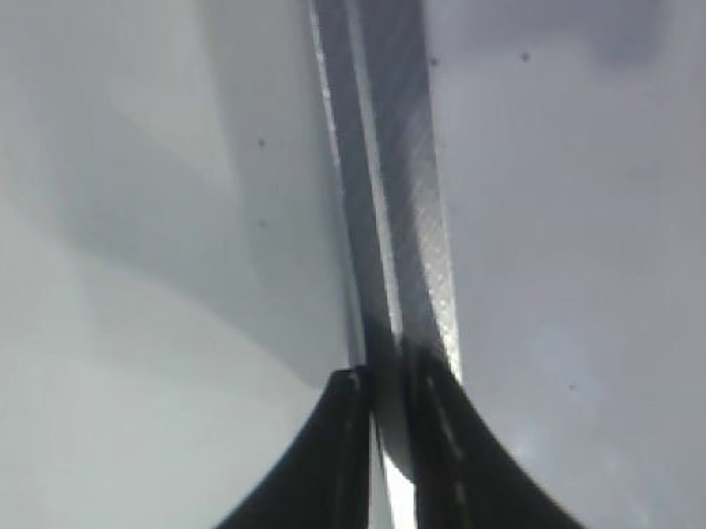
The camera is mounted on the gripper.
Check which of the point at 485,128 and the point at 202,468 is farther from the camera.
point at 202,468
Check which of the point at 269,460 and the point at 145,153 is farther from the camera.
point at 269,460
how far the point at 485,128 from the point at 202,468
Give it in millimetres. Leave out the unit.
89
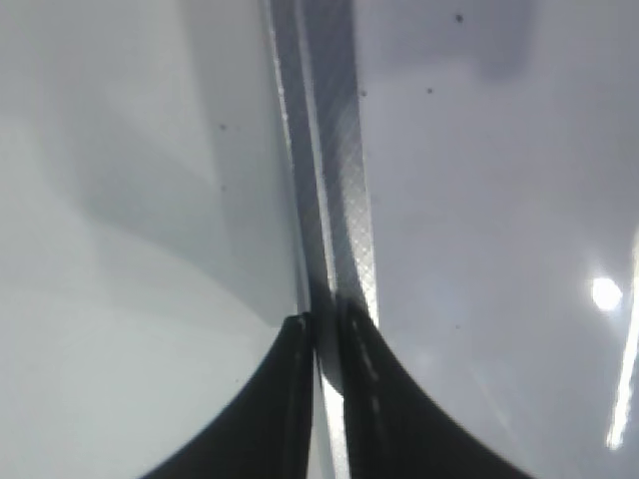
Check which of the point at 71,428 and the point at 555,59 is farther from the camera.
point at 71,428
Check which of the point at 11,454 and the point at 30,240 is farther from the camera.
point at 11,454
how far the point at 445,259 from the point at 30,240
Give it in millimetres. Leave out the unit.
103
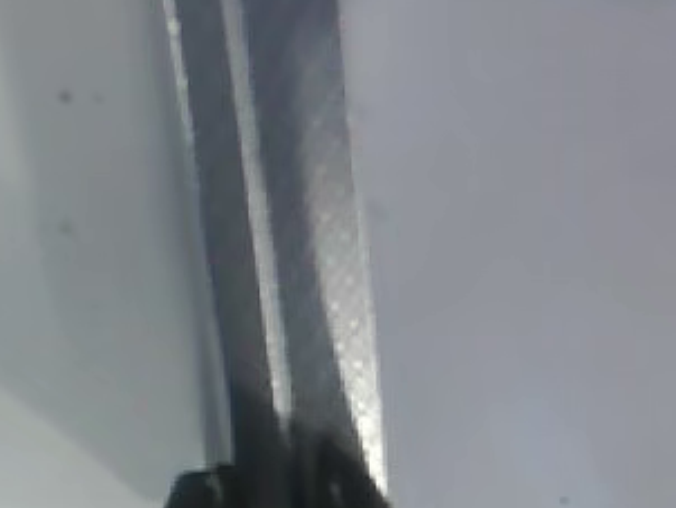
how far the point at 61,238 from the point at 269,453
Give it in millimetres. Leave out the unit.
34
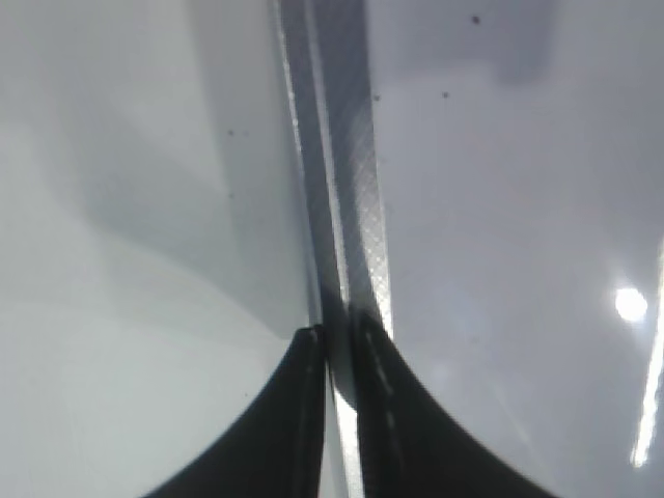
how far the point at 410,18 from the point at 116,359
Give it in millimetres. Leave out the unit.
108
